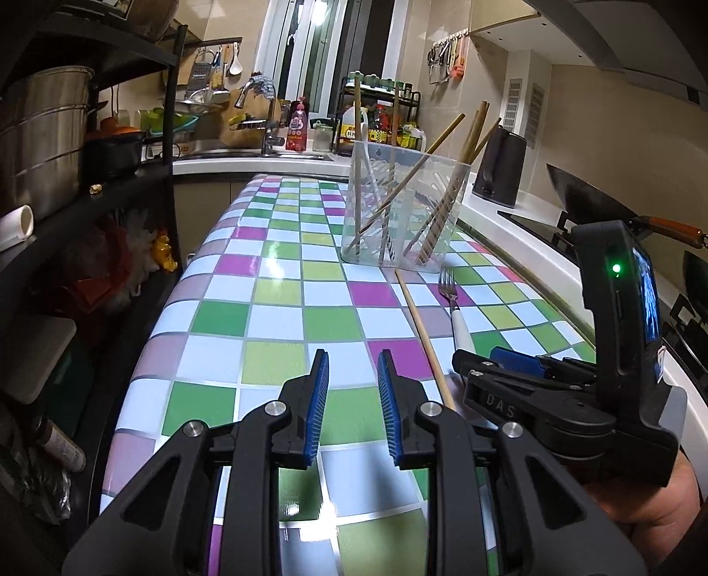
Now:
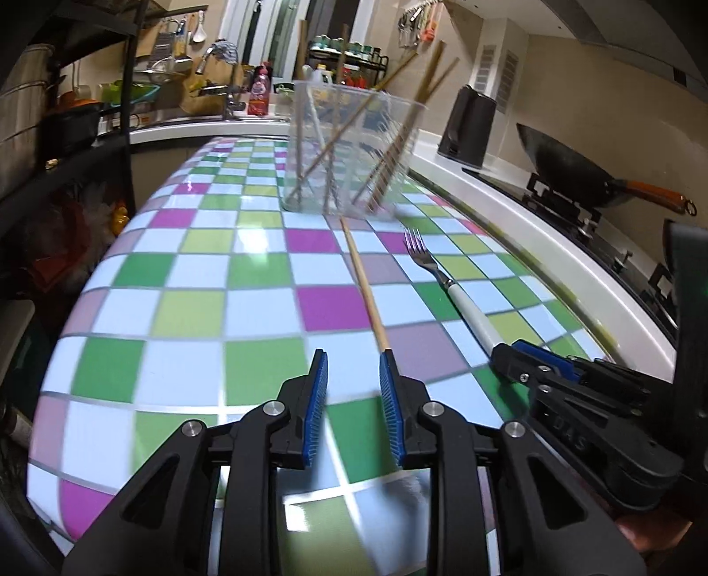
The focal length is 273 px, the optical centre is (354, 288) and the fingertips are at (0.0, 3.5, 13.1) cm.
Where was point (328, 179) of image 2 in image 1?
[384, 234]
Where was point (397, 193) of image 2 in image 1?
[442, 242]
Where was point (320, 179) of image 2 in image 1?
[372, 228]
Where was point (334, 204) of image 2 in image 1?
[388, 256]
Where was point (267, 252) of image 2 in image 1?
[334, 306]
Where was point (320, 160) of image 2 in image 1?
[377, 217]
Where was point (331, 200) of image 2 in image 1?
[386, 252]
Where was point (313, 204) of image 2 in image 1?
[369, 256]
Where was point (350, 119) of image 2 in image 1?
[405, 180]
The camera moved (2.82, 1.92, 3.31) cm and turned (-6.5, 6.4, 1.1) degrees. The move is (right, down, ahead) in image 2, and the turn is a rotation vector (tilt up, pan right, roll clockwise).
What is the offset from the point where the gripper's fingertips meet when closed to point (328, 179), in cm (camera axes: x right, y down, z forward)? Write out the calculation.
In image 1: (384, 234)
Lens distortion: too large to triangulate
Estimated depth ≈ 29.6 cm
Right of the camera ≈ -3.0 cm
Down from the camera ≈ -12.6 cm
Offset = (right, down, depth) − fingertips = (-3.0, -12.6, 29.6) − (0.0, 3.5, 13.1) = (-3.0, -16.1, 16.5) cm
Between the fingers? no
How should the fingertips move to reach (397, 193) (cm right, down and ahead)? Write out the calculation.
In image 1: (442, 242)
Lens distortion: too large to triangulate
Estimated depth ≈ 32.2 cm
Right of the camera ≈ 5.3 cm
Down from the camera ≈ -11.8 cm
Offset = (right, down, depth) − fingertips = (5.3, -11.8, 32.2) − (0.0, 3.5, 13.1) = (5.3, -15.3, 19.1) cm
Between the fingers? no
